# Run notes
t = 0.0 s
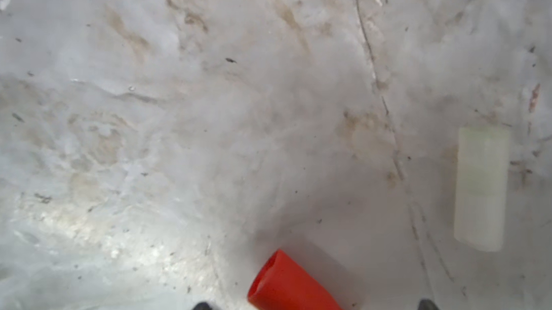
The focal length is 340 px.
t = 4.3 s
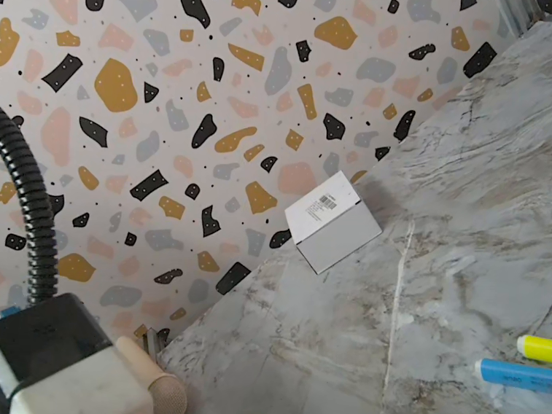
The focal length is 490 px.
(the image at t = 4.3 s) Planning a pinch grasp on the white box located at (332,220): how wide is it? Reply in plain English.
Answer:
Approximately 0.089 m.
